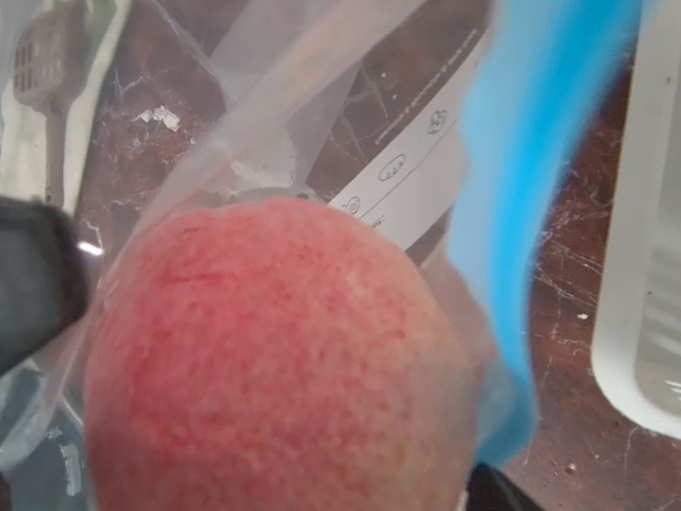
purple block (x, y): No purple block in view.
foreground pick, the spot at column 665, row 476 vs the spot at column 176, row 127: The spot at column 665, row 476.
